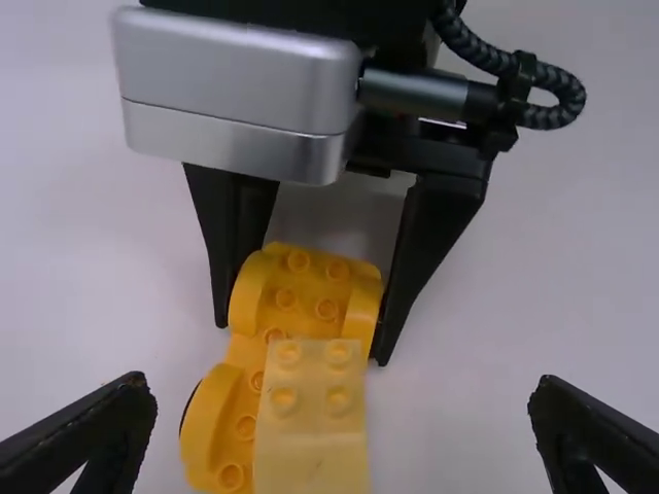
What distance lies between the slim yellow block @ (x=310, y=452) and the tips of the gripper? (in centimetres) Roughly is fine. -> 4 cm
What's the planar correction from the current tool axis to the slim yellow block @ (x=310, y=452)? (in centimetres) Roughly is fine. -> left 1 cm, down 3 cm
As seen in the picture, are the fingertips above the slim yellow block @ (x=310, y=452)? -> yes
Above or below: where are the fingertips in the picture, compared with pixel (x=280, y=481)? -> above
